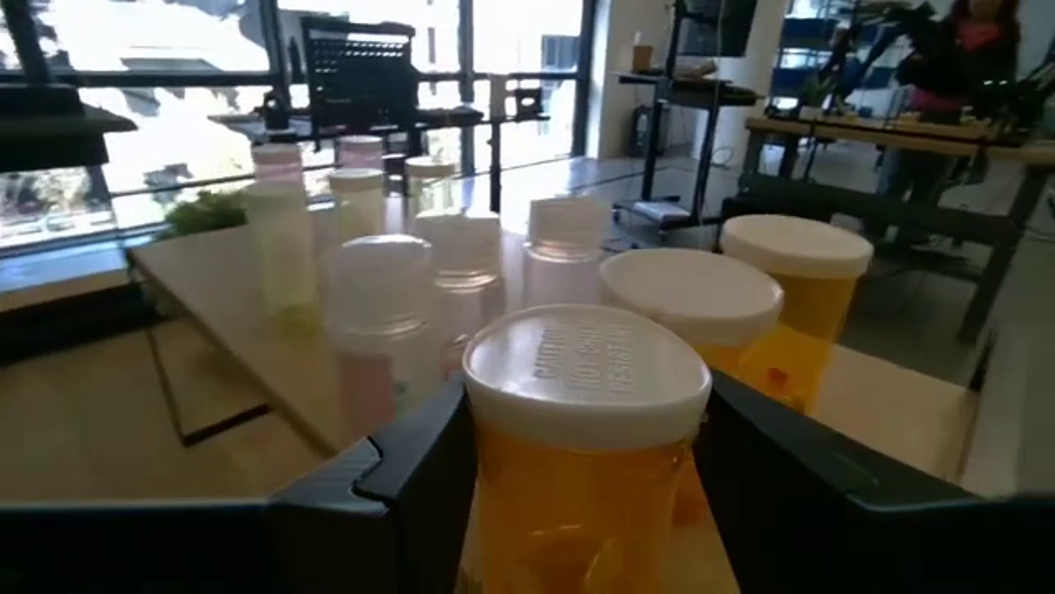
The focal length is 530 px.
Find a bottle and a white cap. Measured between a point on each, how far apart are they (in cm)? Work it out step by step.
Bottle: pixel (379, 314), depth ≈ 15.2 cm
White cap: pixel (587, 380), depth ≈ 9.0 cm
Difference across the image ≈ 5.4 cm
Depth difference = 15.2 - 9.0 = 6.2 cm
Straight-line distance = √(difference across the image² + depth difference²) = √(5.4² + 6.2²) = 8.2 cm
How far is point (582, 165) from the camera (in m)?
4.930
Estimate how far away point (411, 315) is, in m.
0.154
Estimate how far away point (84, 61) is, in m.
2.734
